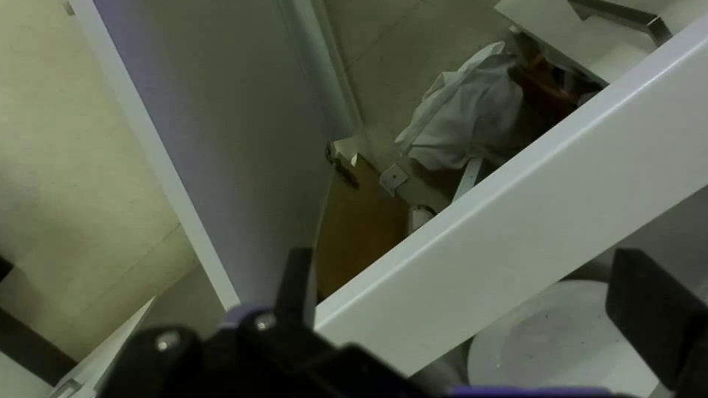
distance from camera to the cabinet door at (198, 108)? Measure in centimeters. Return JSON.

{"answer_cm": 57.6}

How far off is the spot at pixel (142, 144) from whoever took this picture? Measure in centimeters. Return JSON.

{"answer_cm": 48.1}

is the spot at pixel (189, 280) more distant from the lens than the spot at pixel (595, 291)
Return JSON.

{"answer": true}

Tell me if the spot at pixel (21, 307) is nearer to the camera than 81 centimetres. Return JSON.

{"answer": false}

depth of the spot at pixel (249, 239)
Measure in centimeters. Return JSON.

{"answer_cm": 61.1}

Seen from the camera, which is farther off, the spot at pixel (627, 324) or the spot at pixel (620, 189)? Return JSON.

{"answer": "spot at pixel (620, 189)"}

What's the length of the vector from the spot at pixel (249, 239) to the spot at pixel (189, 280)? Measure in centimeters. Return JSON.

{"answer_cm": 95.4}

